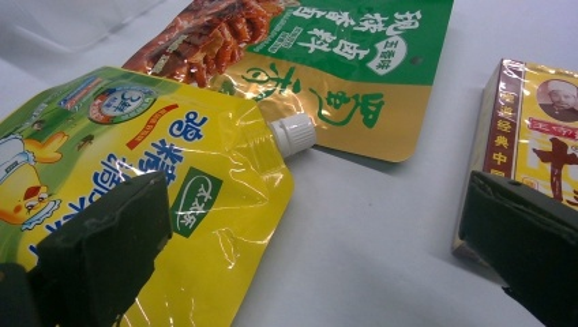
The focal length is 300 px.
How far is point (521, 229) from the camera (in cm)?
6.7
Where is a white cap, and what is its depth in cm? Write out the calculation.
Location: (293, 128)
Edges: (277, 140), (313, 125)
Apparent size = √((313 - 277)² + (140 - 125)²) = 39 px
Actual size ≈ 2.2 cm
Depth = focal length × actual size / apparent size = 300 × 2.2 / 39 = 16.9 cm
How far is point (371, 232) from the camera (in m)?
0.145
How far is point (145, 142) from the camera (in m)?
0.158
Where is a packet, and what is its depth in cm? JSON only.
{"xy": [334, 60], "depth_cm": 21.0}
